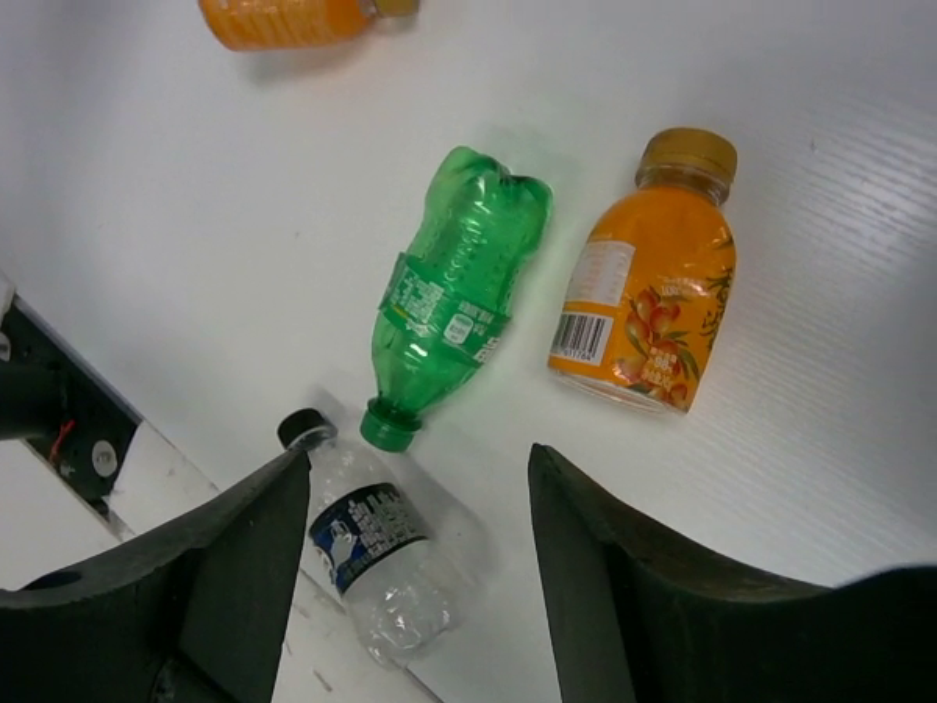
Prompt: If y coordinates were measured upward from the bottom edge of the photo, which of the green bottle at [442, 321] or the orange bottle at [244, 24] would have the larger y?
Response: the orange bottle

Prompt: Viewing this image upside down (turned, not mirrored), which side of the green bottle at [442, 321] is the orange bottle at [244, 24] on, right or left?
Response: right

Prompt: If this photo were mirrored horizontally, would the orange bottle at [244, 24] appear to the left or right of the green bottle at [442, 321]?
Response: right

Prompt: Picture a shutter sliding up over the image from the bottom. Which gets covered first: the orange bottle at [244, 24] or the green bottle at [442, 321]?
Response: the green bottle

